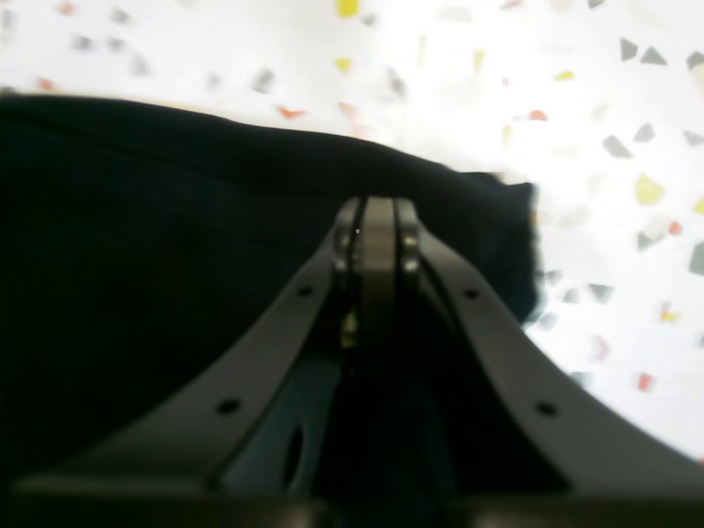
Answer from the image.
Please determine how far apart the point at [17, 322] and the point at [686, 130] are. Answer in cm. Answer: 27.2 cm
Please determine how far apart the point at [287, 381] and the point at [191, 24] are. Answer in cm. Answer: 16.1 cm
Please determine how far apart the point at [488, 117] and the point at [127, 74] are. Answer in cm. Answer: 14.5 cm
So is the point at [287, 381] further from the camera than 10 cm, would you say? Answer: no
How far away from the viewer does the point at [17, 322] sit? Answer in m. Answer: 0.168 m
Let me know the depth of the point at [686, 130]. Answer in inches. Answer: 5.7 in
